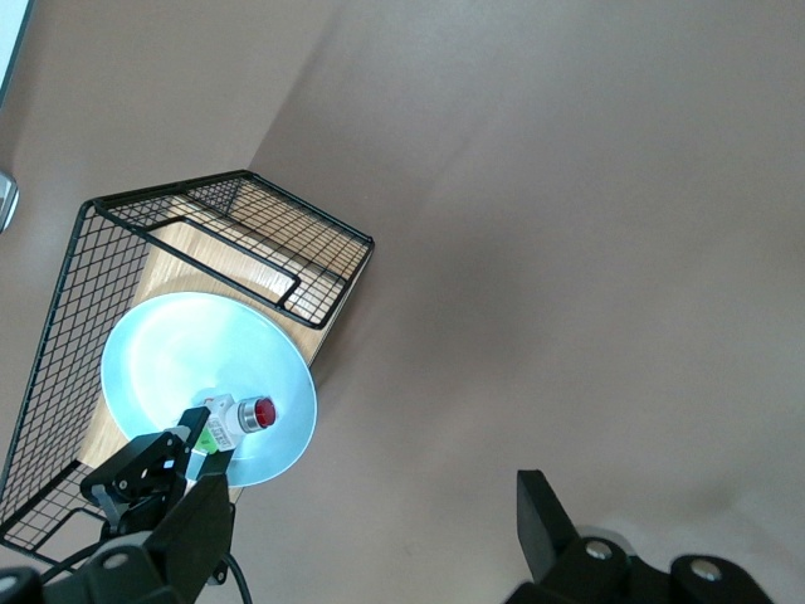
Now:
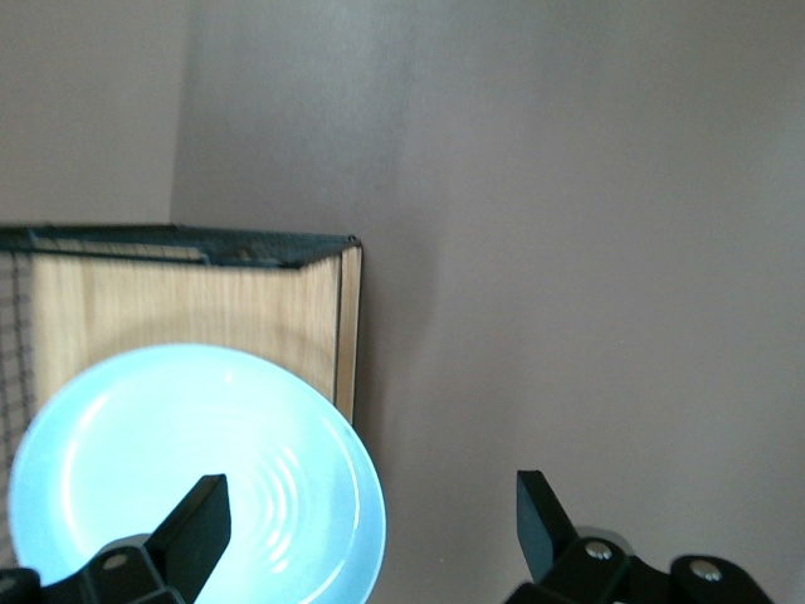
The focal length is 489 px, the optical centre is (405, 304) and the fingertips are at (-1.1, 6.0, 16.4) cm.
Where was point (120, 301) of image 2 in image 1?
[210, 254]
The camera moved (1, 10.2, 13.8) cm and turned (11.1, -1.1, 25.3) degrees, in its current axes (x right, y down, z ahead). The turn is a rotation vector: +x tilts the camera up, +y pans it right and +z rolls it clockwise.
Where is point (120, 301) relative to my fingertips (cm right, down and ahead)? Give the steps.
Match in image 1: (210, 254)
Lens distortion: small
Corrected for the turn = (210, 254) rotated by (-11.1, 1.1, -25.3) degrees = (236, 433)
Parallax in y = 433 - 301 = 132 px
Pixels from centre = 433 - 304 = 129 px
Depth = (focal length × move down - pixels from centre × move ahead) / parallax = (489 × 10.2 - 129 × 13.8) / 132 = (4987.8 - 1780.2) / 132 = 3207.6 / 132 = 24.3 cm
Right of the camera ≈ -14.4 cm
Down from the camera ≈ -0.1 cm
From the fingertips = (right, down, depth) - fingertips = (-14.4, -0.1, 24.3) - (-1.1, 6.0, 16.4) = (-13.3, -6.1, 7.9) cm
Is that point where the fingertips would close? no
